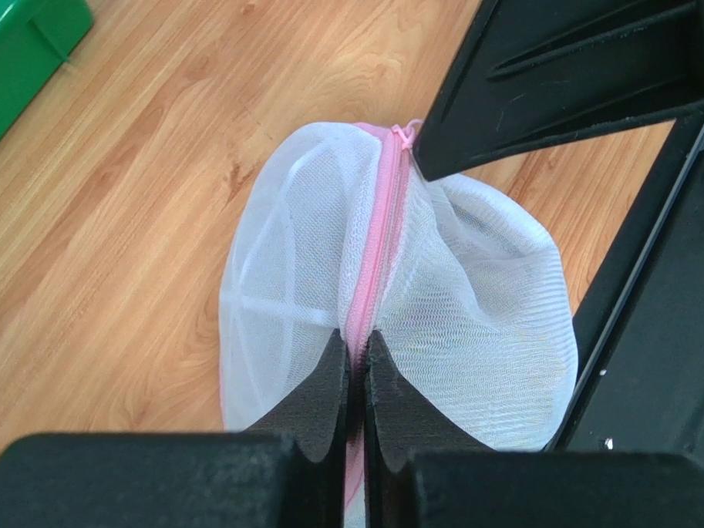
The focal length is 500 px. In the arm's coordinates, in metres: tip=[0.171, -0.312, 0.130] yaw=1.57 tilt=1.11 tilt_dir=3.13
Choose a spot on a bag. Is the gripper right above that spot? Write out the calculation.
Bag: at (372, 249)
Where the gripper would land: (350, 369)
Offset right in the picture ≈ 0.004 m
Offset up in the picture ≈ 0.028 m
Picture right, in the arm's axes = (cos(yaw), sin(yaw)) = (cos(1.57), sin(1.57)) = (0.001, 1.000)
Picture up, in the arm's axes = (-sin(yaw), cos(yaw)) = (-1.000, 0.001)
Move = offset right * picture right + offset up * picture up = 0.004 * (0.001, 1.000) + 0.028 * (-1.000, 0.001) = (-0.028, 0.004) m
New position = tip + move = (0.171, -0.312) + (-0.028, 0.004) = (0.143, -0.308) m
Length of the move = sqrt((-0.028)^2 + 0.004^2) = 0.028 m
Lined up (within 0.02 m)? 0.028 >= 0.02, so no
